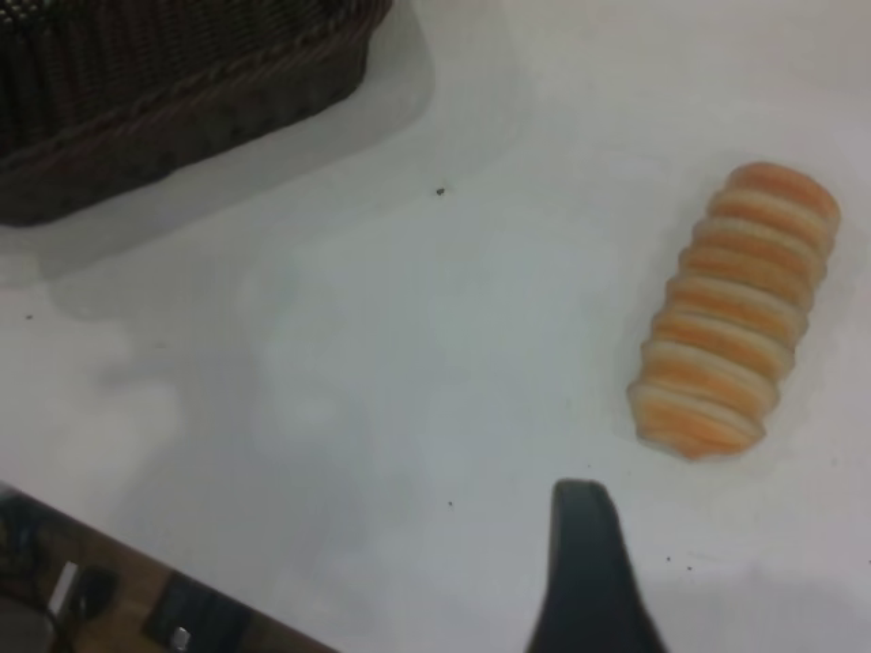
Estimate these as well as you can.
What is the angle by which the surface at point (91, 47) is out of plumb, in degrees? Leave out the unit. 76
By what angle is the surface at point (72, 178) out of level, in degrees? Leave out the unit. 80
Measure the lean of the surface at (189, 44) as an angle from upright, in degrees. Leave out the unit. 40
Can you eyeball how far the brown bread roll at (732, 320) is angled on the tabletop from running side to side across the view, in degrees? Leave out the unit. 65
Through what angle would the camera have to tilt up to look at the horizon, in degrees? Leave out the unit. 69
